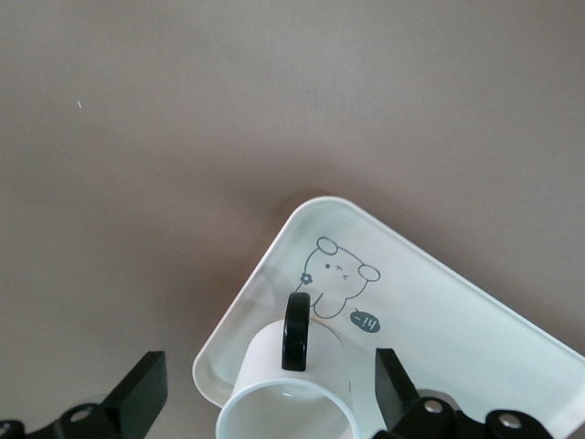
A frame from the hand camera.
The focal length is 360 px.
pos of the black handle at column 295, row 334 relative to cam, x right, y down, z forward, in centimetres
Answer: (0.0, 7.3, 23.1)
